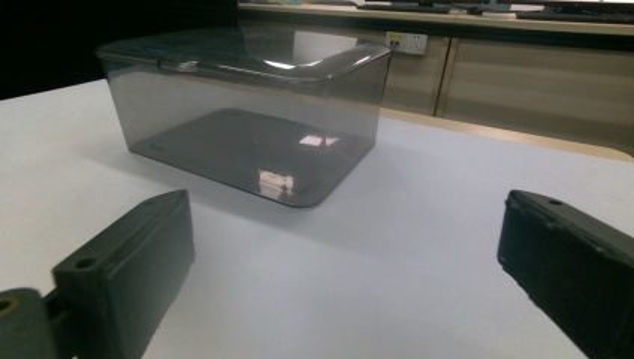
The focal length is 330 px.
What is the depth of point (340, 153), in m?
0.268
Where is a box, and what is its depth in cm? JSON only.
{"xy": [247, 103], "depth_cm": 22.7}
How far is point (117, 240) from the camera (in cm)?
6.4
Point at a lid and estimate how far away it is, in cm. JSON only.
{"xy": [293, 57], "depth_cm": 23.8}
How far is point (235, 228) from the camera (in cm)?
23.3
